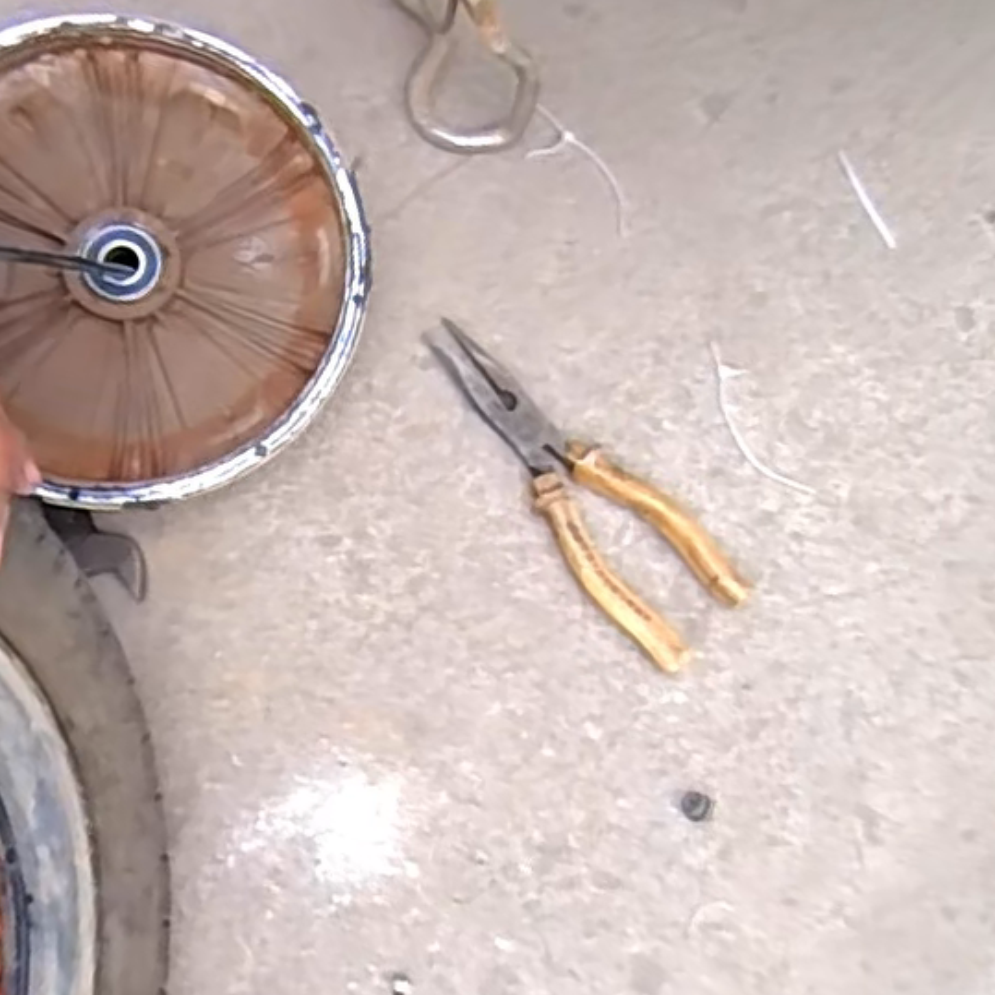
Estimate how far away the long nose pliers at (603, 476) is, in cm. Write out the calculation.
Edges: (441, 318), (728, 605)
True size across the view ≈ 19.1 cm
Size in pixels = √((728 − 441)² + (605 − 318)²) = 406 px
Focal length ≈ 1040 px
Distance from the camera = focal length × true size ÷ size in pixels = 1040 × 19.1 ÷ 406 = 48.9 cm
